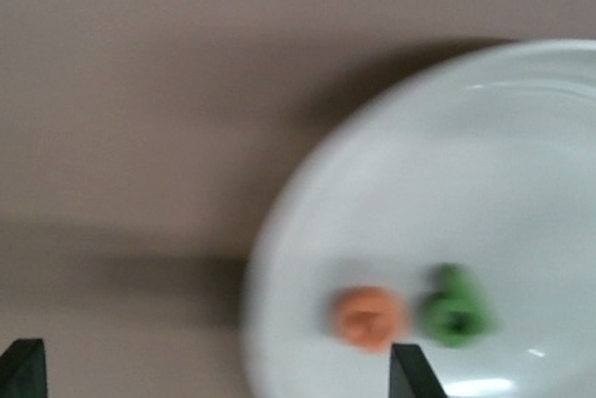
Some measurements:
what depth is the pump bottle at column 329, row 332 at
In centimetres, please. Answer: I can't answer that: there isn't a pump bottle in the photo.
